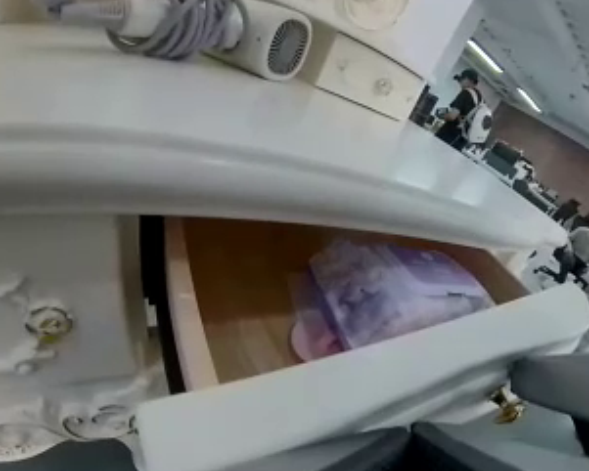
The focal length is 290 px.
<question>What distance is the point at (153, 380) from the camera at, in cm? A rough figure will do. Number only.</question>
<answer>19</answer>
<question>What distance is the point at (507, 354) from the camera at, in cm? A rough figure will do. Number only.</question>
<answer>11</answer>
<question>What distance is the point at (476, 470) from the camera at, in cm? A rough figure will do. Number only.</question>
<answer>6</answer>
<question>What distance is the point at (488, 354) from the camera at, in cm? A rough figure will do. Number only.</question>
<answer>11</answer>
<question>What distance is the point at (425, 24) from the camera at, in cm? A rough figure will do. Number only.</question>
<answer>47</answer>
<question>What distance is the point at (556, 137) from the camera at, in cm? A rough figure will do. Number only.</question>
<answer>352</answer>
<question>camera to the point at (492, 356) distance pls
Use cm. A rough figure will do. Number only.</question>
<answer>11</answer>
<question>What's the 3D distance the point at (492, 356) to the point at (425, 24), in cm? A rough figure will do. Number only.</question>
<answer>61</answer>
